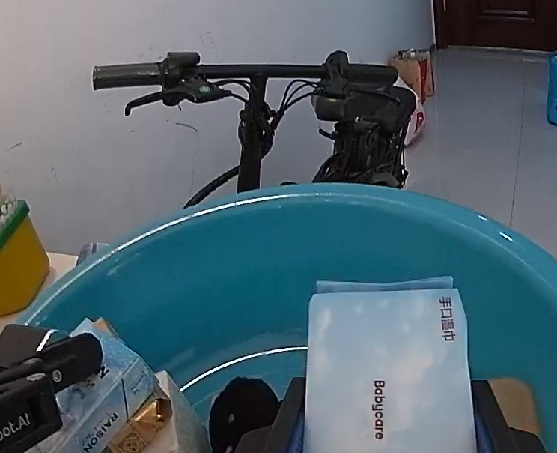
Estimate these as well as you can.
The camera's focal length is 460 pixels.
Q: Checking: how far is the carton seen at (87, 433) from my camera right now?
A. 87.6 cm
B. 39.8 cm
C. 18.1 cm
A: C. 18.1 cm
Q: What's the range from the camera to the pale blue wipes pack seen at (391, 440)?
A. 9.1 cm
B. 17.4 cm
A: A. 9.1 cm
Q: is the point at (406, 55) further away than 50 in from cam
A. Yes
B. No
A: A. Yes
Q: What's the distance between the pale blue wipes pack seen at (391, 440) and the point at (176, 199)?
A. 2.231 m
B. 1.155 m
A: B. 1.155 m
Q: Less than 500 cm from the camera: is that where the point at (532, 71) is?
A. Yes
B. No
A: A. Yes
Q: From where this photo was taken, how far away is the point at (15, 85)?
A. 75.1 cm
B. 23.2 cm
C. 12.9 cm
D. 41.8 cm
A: A. 75.1 cm
